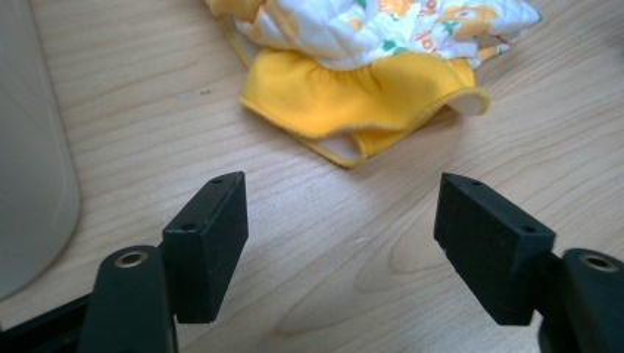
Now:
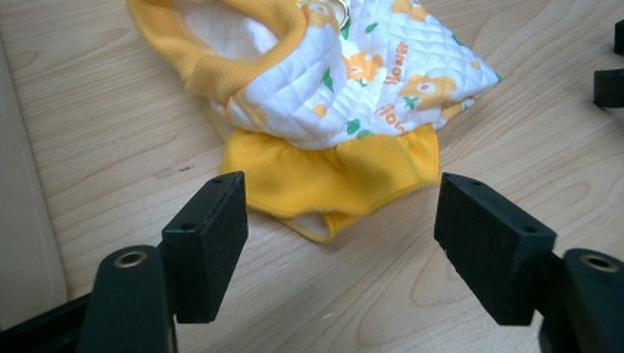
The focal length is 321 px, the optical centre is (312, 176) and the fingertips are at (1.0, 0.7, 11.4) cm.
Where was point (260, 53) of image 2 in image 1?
out of view
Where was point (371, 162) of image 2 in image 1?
[411, 71]
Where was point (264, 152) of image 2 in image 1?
[292, 70]
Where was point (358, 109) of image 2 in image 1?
[392, 34]
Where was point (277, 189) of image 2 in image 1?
[305, 108]
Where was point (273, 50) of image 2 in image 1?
out of view
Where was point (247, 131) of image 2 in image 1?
[275, 49]
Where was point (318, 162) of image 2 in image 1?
[349, 84]
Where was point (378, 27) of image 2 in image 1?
out of view
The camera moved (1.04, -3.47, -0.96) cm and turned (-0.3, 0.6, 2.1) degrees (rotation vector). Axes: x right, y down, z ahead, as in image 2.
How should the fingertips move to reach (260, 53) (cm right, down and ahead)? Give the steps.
Same point in image 1: out of view, so can't triangulate
Depth by eye ~ 16.8 cm
Right of the camera = (x - centre x) * depth / focal length = (260 - 312) * 16.8 / 321 = -2.7 cm
Down from the camera = (y - centre y) * depth / focal length = (53 - 176) * 16.8 / 321 = -6.4 cm
From the fingertips = (right, down, depth) - fingertips = (-2.7, -6.4, 16.8) - (1.0, 0.7, 11.4) = (-3.7, -7.1, 5.4) cm
If I closed now, would that point be between the fingertips? no
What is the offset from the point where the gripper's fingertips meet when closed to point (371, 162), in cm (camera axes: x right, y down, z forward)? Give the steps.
Same point in image 1: (411, 71)
Lens distortion: small
With the camera's turn undone = (411, 71) rotated by (0.3, -0.6, -2.1) degrees = (404, 66)
Parallax in y = 66 - 162 = -96 px
Pixels from centre = 66 - 176 = -110 px
Depth = (focal length * move down - pixels from centre * move ahead) / parallax = (321 * (-3.47) - (-110) * (-0.96)) / (-96) = (-1113.87 - 105.6) / (-96) = -1219.47 / (-96) = 12.7 cm
Right of the camera = (x - centre x) * depth / focal length = (371 - 312) * 12.7 / 321 = 2.3 cm
Down from the camera = (y - centre y) * depth / focal length = (162 - 176) * 12.7 / 321 = -0.6 cm
From the fingertips = (right, down, depth) - fingertips = (2.3, -0.6, 12.7) - (1.0, 0.7, 11.4) = (1.3, -1.3, 1.3) cm
If I closed now, would that point be between the fingertips? no
